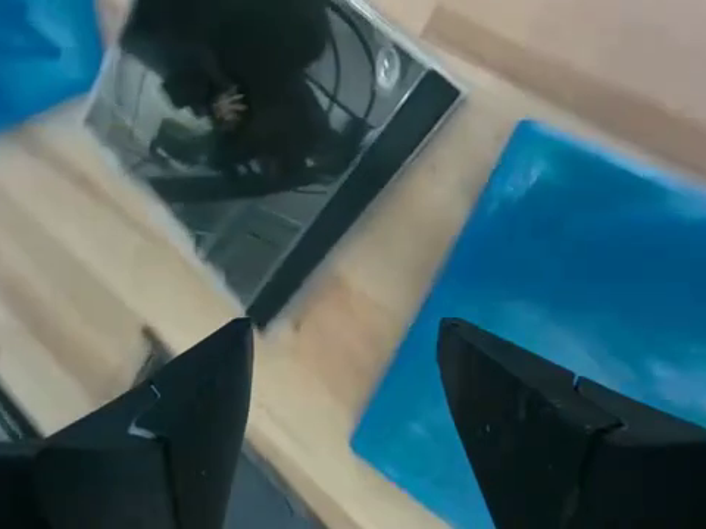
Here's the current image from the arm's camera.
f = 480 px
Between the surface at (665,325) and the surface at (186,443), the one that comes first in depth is the surface at (186,443).
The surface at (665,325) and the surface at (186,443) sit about 5.0 inches from each other.
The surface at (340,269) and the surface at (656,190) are 3.8 inches apart.
